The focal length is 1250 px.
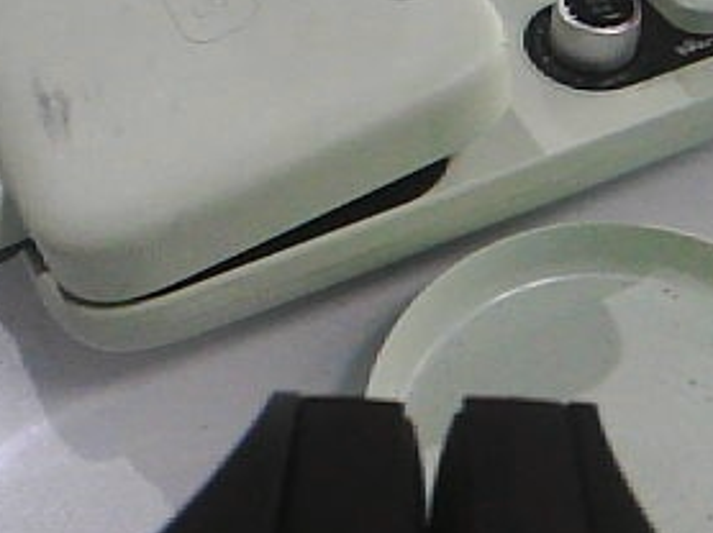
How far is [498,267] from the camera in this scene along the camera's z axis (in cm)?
46.7

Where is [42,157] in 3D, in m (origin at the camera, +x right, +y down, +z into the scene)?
(-0.096, -0.034, 0.394)

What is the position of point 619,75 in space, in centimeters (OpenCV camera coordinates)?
(9.8, -7.1, 46.1)

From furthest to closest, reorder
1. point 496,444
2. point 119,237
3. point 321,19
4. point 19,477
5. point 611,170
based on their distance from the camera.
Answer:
point 611,170
point 19,477
point 321,19
point 119,237
point 496,444

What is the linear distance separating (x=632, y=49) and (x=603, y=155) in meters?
0.041

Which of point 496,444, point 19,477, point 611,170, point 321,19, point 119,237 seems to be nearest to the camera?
point 496,444

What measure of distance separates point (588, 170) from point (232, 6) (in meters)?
0.147

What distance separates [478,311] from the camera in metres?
0.466

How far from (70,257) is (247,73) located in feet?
0.260

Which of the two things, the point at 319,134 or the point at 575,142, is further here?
the point at 575,142

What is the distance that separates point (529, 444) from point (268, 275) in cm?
31.7

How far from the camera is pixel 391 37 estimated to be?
40.1 cm

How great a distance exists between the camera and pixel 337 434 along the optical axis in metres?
0.111

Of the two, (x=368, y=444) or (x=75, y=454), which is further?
(x=75, y=454)

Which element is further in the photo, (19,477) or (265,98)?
(19,477)

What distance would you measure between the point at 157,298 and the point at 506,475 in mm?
315

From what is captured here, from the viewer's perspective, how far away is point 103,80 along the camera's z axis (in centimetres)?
40.5

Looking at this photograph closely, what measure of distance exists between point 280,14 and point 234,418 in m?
0.143

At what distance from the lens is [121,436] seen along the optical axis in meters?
0.446

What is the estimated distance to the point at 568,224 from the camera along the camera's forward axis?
470mm

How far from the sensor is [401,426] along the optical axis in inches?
4.43

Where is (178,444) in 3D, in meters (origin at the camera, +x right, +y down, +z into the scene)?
(-0.061, 0.061, 0.444)

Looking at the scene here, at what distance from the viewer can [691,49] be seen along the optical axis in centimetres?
47.1
